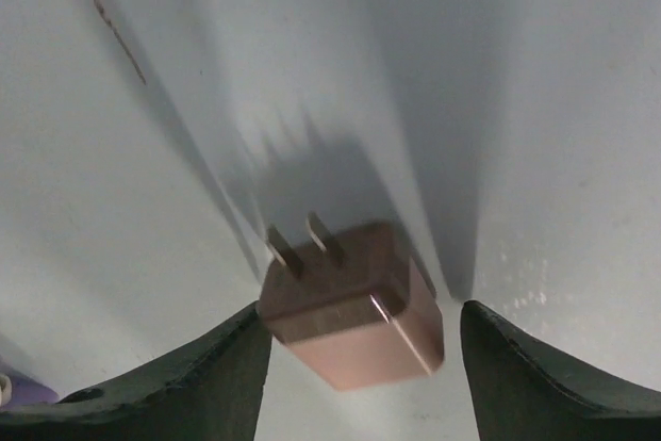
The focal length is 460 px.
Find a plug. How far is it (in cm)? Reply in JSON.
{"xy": [353, 314], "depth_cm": 11.8}
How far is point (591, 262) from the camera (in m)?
0.14
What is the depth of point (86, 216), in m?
0.14
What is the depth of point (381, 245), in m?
0.12
